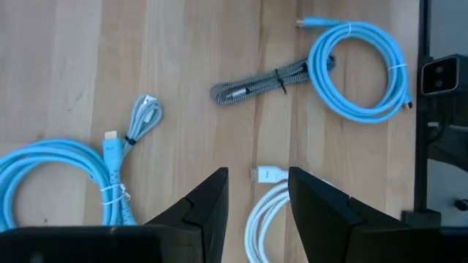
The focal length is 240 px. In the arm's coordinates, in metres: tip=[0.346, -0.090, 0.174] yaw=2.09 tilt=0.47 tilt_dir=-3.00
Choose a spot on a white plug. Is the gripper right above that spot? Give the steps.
White plug: pixel (267, 174)
Spot straight below the gripper: (217, 162)
Error right in the picture ≈ 0.057 m
Error up in the picture ≈ -0.014 m
Picture right, in the arm's axes = (cos(yaw), sin(yaw)) = (cos(2.09), sin(2.09)) = (-0.496, 0.868)
Picture up, in the arm's axes = (-sin(yaw), cos(yaw)) = (-0.868, -0.496)
Move = error right × picture right + error up × picture up = 0.057 × (-0.496, 0.868) + (-0.014) × (-0.868, -0.496) = (-0.016, 0.056) m
New position = tip + move = (0.346, -0.090) + (-0.016, 0.056) = (0.330, -0.034) m
Distance to move = √((-0.016)² + 0.056²) = 0.058 m
Lined up (within 0.02 m)? 0.058 ≥ 0.02, so no
